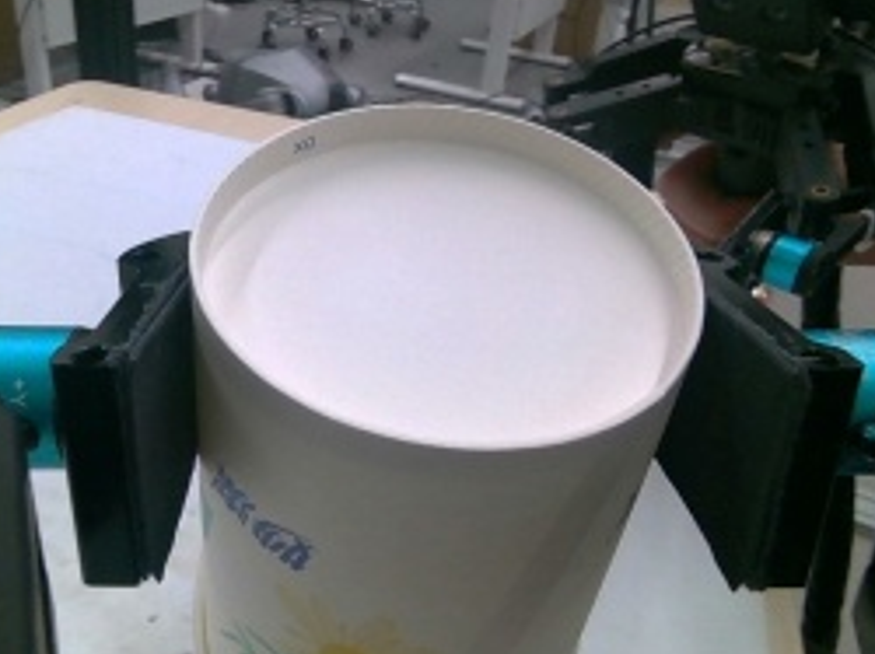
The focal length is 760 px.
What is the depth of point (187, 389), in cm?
9.0
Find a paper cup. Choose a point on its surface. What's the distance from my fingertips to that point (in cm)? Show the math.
Where the fingertips would meet: at (414, 329), depth ≈ 11.4 cm
Paper cup: at (446, 271), depth ≈ 9.1 cm
Ahead = object depth − fingertip depth = 9.1 − 11.4 = -2.3 cm
Right of the fingertips ≈ 0.2 cm
Down from the fingertips ≈ -0.8 cm
Straight-line distance = √(ahead² + right² + down²) = √((-2.3)² + 0.2² + (-0.8)²) = 2.4 cm
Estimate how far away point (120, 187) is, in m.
0.493
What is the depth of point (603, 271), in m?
0.091
